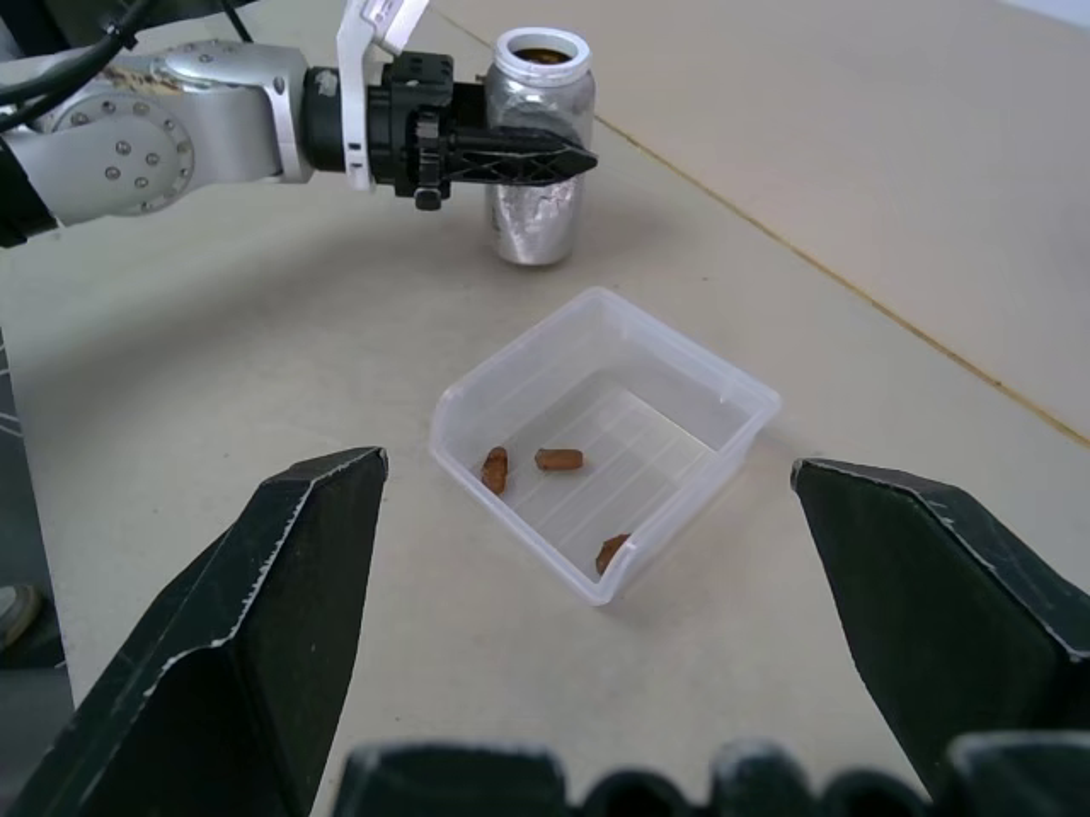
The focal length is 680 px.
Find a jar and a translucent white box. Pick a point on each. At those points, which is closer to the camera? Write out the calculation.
Jar: pixel (539, 218), depth ≈ 35.1 cm
Translucent white box: pixel (733, 409), depth ≈ 28.6 cm
Comparison: 28.6 < 35.1
Closer: translucent white box
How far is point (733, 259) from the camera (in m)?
0.372
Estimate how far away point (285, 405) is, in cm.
31.7
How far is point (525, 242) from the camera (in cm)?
36.1
